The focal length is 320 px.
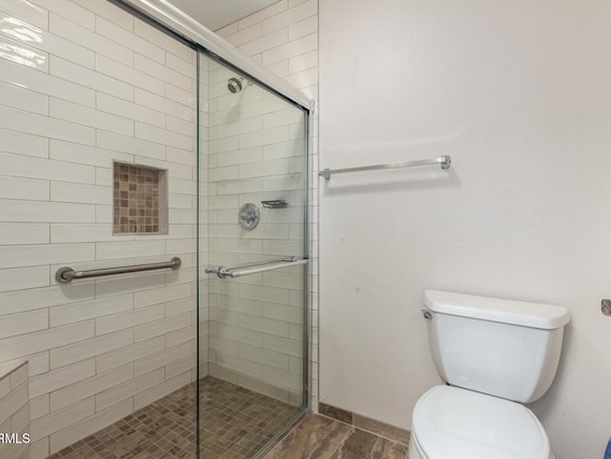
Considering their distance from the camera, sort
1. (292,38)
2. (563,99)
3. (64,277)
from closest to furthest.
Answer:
(563,99) < (64,277) < (292,38)

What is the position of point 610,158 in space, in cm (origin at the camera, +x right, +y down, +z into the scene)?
(108, -25, 117)

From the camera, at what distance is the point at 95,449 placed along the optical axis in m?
1.55

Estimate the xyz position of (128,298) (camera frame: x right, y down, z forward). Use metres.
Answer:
(-1.00, 0.39, 1.79)

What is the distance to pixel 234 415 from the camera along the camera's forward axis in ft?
4.65

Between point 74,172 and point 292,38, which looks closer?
point 74,172

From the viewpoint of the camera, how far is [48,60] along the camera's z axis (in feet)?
4.72

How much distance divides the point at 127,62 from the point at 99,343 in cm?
153

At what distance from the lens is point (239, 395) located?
145cm

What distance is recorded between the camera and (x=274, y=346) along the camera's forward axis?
1.60m

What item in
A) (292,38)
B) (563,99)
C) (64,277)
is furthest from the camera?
(292,38)

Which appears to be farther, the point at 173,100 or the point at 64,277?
the point at 173,100

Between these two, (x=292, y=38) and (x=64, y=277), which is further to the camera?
(x=292, y=38)

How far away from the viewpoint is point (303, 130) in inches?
70.7

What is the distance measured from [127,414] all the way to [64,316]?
68 cm

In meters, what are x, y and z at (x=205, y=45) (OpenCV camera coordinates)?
(-0.39, -0.71, 1.24)

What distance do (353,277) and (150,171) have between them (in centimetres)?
137

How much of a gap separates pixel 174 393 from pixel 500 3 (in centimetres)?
260

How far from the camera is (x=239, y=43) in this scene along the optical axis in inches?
81.8

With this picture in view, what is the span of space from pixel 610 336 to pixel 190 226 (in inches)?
83.2

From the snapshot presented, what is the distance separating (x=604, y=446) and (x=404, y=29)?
1.85m

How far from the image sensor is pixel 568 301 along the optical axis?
1.23 m

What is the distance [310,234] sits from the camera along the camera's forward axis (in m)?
1.79
